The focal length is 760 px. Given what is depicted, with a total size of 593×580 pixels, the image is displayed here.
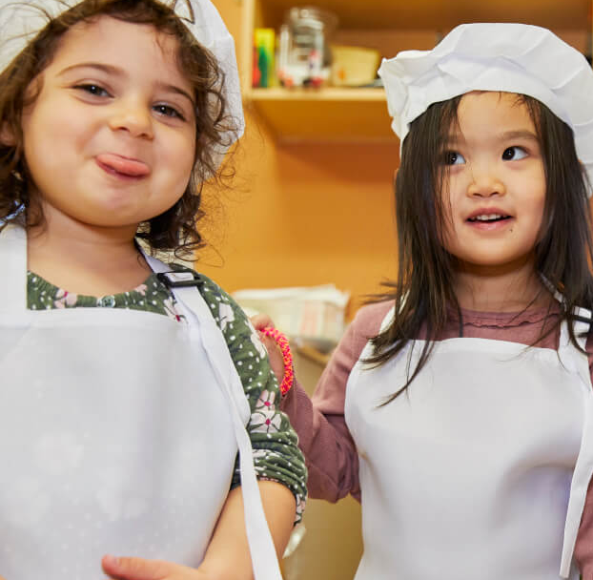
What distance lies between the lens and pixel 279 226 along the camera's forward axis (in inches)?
81.5

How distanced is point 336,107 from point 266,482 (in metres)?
1.30

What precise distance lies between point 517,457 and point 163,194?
1.57ft

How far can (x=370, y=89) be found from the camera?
1768 millimetres

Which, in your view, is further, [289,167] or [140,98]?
[289,167]

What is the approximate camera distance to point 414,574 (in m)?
0.86

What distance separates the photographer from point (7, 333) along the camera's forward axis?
598 millimetres

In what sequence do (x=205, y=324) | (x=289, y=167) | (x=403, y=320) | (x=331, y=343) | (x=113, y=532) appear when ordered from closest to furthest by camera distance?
(x=113, y=532), (x=205, y=324), (x=403, y=320), (x=331, y=343), (x=289, y=167)

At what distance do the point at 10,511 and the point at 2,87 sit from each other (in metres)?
0.36

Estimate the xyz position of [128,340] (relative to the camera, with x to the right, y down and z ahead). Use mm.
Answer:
(-140, 42, 636)

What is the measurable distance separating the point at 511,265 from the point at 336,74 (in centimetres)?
102

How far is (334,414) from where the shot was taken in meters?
1.01

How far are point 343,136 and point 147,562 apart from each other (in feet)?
5.32

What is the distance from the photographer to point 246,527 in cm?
64

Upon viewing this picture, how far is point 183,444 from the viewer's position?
642mm

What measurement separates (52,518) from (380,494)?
0.44 metres

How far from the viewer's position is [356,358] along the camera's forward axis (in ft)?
3.33

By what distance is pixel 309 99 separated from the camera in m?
1.77

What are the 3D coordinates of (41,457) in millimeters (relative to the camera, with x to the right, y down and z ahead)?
(-192, 126, 576)

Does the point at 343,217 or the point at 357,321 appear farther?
the point at 343,217

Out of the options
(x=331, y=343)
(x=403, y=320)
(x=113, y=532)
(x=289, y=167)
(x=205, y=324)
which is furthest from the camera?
(x=289, y=167)

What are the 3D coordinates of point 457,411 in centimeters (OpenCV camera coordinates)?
(19, 14, 89)
